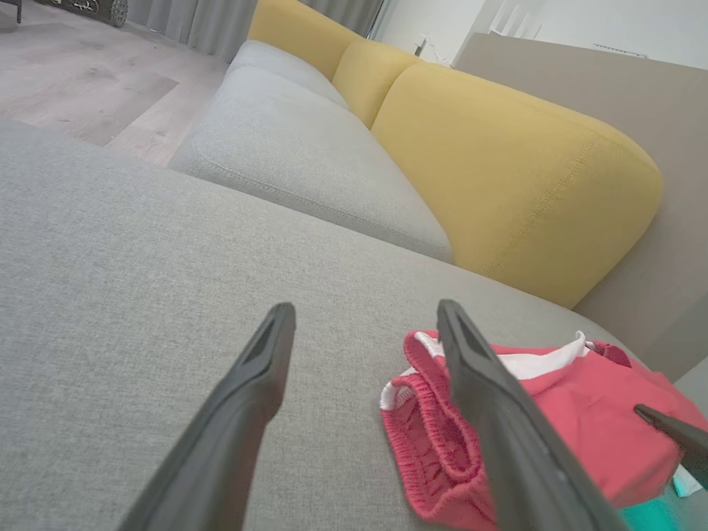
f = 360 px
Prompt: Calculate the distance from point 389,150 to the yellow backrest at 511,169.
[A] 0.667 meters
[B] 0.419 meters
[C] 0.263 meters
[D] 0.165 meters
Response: [A]

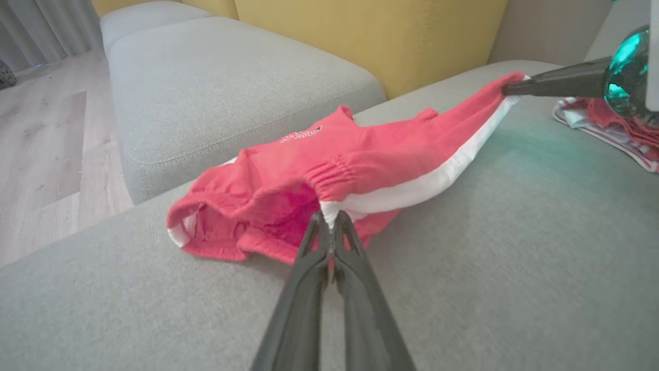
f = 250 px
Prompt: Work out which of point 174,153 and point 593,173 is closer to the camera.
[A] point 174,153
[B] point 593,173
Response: [B]

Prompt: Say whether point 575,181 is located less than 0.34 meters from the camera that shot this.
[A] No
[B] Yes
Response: [B]

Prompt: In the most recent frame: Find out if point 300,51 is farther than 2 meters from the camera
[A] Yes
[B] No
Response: [B]

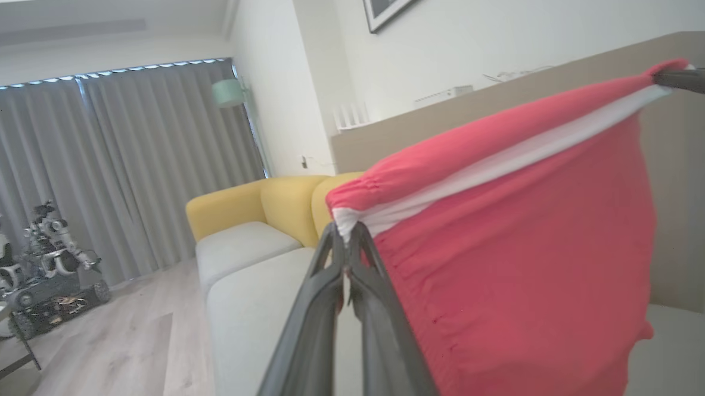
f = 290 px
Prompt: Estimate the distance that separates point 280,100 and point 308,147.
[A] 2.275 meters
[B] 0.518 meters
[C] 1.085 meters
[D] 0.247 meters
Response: [B]

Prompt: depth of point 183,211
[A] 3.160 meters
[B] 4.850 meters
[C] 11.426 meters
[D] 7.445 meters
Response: [A]

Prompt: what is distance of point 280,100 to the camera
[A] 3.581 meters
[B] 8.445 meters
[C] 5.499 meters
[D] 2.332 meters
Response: [D]

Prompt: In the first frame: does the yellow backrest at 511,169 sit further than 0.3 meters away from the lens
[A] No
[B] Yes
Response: [B]

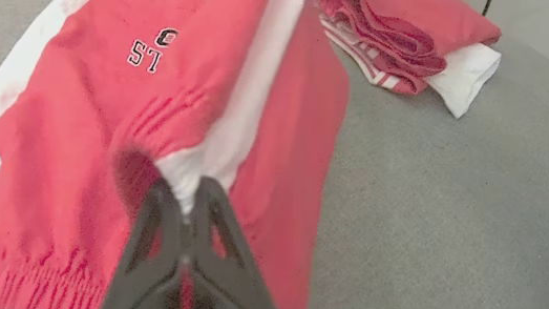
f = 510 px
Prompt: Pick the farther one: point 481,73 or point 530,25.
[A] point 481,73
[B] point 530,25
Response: [B]

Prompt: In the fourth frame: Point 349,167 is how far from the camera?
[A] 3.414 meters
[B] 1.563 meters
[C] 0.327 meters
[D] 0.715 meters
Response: [C]

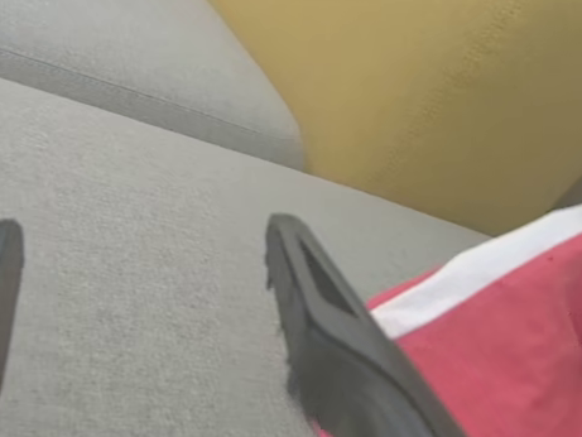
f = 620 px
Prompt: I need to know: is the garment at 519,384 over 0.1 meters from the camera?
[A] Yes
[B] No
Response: [A]

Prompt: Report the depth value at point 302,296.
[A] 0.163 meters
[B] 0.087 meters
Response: [B]

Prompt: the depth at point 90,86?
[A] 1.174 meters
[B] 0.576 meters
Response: [B]

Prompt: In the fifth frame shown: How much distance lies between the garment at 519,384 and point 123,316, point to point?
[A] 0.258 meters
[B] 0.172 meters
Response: [B]

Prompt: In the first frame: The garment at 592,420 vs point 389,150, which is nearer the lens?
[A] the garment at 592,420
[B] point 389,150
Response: [A]

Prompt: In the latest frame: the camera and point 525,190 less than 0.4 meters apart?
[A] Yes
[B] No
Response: [B]

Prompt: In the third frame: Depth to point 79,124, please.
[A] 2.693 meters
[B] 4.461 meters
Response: [A]

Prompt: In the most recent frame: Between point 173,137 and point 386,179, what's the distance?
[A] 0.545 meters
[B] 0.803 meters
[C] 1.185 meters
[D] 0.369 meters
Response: [D]

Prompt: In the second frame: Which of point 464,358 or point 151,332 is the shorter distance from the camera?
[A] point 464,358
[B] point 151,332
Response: [A]

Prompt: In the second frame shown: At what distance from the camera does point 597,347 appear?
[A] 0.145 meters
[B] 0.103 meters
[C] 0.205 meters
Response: [A]

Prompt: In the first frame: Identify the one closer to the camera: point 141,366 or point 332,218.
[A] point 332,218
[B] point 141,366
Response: [B]

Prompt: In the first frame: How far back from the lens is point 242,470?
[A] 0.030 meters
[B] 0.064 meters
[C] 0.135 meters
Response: [B]

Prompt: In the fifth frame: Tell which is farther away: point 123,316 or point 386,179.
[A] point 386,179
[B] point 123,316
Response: [A]

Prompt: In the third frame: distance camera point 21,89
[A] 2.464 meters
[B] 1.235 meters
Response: [A]

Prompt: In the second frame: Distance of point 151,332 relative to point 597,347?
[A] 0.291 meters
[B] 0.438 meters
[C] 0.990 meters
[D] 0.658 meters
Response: [A]

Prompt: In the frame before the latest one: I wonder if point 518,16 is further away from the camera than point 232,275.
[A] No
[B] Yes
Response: [B]

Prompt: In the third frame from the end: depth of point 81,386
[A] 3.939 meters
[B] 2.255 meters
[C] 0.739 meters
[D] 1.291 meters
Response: [D]

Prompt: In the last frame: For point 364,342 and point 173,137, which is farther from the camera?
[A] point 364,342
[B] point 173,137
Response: [B]

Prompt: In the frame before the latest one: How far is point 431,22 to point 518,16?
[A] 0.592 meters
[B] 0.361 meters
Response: [A]

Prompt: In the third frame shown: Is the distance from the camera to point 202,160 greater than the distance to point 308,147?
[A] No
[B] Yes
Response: [B]

